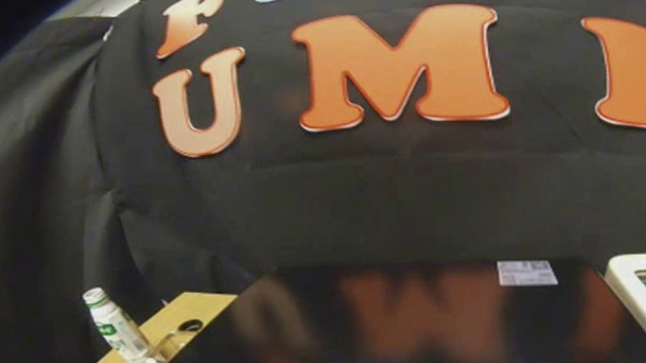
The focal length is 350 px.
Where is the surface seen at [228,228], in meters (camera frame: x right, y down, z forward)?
(-0.223, 0.114, 0.788)

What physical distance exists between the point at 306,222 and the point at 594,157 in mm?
555

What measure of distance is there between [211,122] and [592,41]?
0.753 meters

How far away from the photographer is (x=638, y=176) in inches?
16.62

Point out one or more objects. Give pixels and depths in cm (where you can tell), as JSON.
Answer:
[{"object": "green label", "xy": [118, 332]}, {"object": "toaster oven", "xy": [415, 326], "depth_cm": 21.4}, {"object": "black cloth wall", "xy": [415, 178], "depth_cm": 58.2}]

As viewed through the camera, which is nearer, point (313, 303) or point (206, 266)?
point (313, 303)

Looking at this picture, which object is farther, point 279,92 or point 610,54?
point 279,92

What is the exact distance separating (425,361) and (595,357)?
107 millimetres

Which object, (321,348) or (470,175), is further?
(470,175)

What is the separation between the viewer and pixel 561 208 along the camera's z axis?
0.490 metres

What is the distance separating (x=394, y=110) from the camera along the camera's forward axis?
57.3 cm

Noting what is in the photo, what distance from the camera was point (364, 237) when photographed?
0.646 meters

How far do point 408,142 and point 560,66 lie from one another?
0.305 m

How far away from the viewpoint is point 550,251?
1.673 feet

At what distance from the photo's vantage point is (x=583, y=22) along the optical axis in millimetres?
417

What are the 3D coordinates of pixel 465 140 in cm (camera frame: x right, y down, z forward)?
(22.7, -8.5, 53.8)

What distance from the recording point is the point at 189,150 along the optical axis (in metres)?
0.782

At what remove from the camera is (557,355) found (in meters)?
0.142
